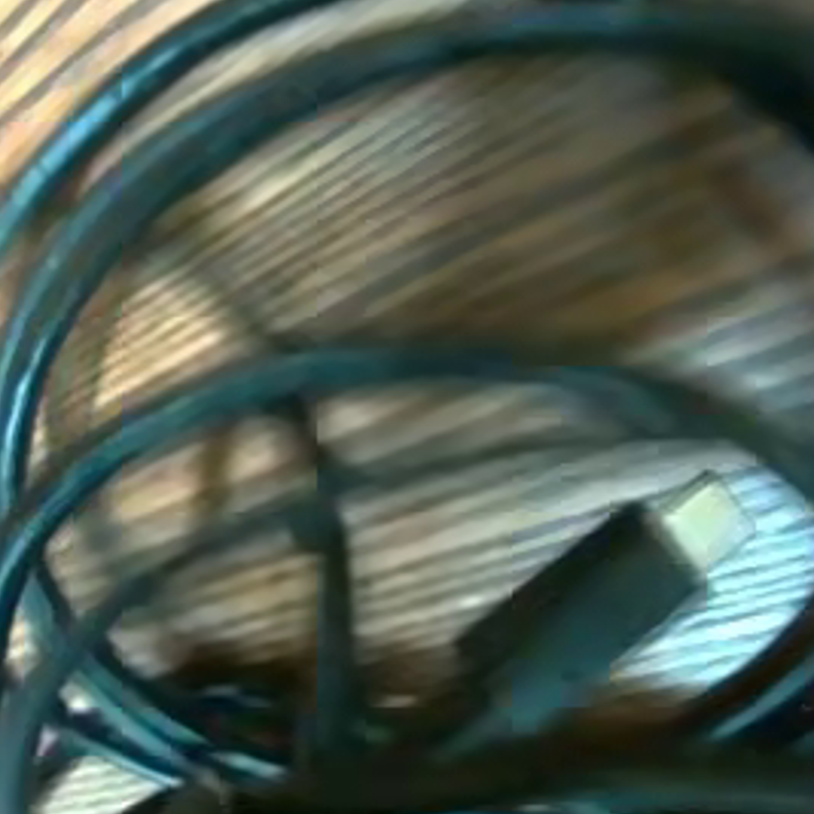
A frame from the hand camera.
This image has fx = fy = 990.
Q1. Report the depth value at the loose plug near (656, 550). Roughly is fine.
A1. Depth: 0.12 meters.

